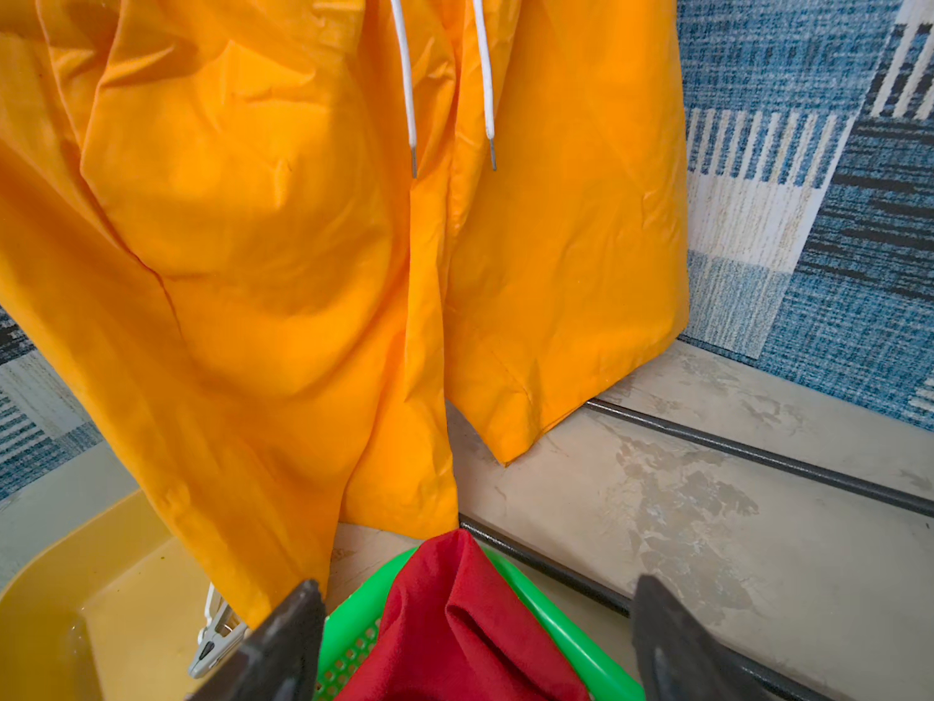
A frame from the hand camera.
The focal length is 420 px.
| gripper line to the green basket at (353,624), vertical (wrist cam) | down 15.8 cm |
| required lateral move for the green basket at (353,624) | left |
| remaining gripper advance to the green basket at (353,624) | 10.1 cm |
